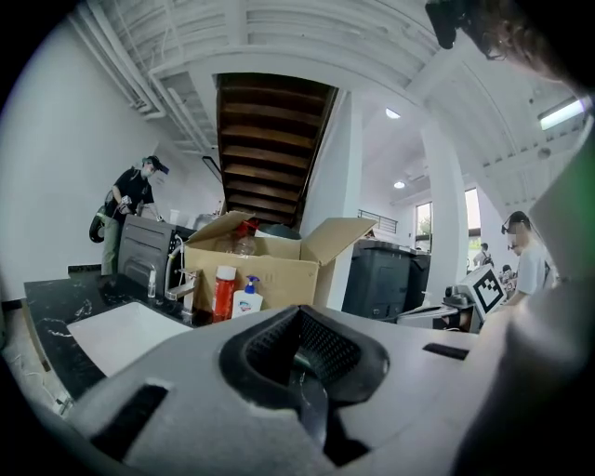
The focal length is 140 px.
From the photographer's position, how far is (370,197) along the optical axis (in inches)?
177.93

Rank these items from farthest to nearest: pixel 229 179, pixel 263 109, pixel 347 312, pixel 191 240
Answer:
pixel 229 179
pixel 263 109
pixel 347 312
pixel 191 240

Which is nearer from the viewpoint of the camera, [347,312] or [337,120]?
[347,312]

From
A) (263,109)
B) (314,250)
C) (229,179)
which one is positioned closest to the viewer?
(314,250)

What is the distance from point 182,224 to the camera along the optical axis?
783 millimetres

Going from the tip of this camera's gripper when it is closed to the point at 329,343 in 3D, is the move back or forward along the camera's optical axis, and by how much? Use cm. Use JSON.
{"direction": "back", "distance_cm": 4.4}

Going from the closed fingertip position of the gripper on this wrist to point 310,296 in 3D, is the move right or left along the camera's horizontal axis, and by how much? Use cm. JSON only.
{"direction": "right", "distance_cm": 4.1}

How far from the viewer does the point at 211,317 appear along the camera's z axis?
0.429m

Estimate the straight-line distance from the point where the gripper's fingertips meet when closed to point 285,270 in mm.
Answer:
359

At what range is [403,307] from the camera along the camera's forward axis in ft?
2.925

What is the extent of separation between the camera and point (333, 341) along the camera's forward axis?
63mm

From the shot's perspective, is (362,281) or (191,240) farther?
(362,281)

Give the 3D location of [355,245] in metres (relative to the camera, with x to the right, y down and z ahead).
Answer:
(0.428, 0.066, 0.984)

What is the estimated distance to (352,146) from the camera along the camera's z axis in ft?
2.743

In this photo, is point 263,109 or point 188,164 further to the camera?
point 188,164

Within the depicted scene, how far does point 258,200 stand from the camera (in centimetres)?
226.9

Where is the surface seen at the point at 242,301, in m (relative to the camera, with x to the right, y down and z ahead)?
(-0.170, 0.200, 0.393)

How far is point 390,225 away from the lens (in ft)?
15.718

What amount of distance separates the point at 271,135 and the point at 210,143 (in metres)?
1.385

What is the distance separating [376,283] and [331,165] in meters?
1.093

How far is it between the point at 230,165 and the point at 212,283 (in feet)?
6.347

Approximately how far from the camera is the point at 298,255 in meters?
1.033

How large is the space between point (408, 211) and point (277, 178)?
5.450 meters

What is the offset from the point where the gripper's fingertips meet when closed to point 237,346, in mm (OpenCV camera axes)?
(-35, -4, -59)

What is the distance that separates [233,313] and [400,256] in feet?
3.600

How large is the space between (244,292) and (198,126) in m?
2.519

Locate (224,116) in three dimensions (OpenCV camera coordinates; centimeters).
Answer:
(-87.1, -144.4, 125.6)
